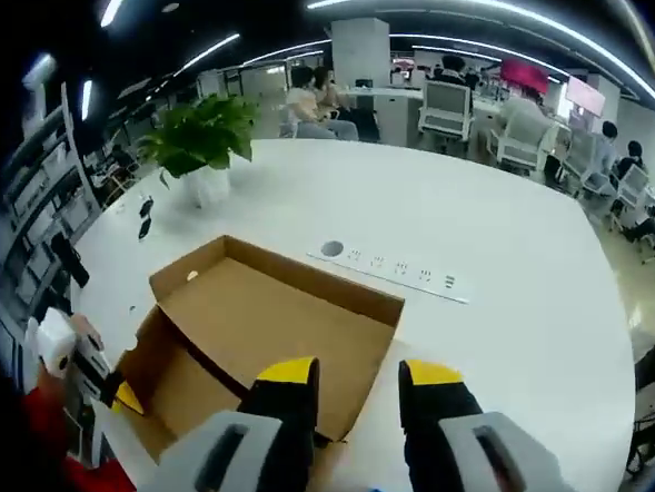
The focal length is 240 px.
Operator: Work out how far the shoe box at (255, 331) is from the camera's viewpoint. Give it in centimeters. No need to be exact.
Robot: about 25 cm
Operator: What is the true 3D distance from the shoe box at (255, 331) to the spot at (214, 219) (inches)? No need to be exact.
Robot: about 17 in
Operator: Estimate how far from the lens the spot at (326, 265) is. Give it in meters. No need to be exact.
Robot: about 0.41 m
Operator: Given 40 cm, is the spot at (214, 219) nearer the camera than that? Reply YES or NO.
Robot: NO
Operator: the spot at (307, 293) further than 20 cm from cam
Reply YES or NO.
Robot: YES
